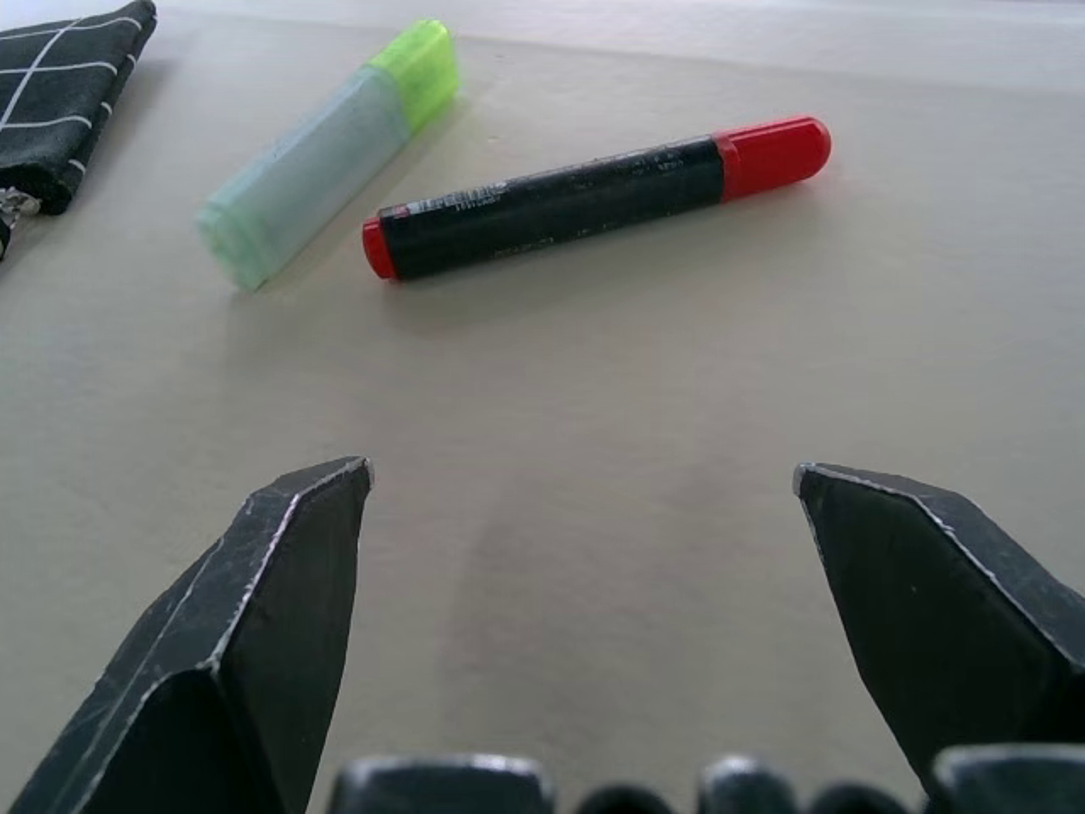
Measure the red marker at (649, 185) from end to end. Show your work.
True size ≈ 11.9 cm
Opposite edges: (366, 251), (829, 144)
Apparent size = √((829 - 366)² + (251 - 144)²) = 475 px
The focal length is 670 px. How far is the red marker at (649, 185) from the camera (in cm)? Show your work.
Distance = focal length · true size / apparent size = 670 · 11.9 / 475 = 16.8 cm
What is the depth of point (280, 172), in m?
0.180
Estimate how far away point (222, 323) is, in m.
0.173
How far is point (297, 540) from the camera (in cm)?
7.1
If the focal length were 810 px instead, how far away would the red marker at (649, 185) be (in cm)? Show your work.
Distance = focal length · true size / apparent size = 810 · 11.9 / 475 = 20.3 cm
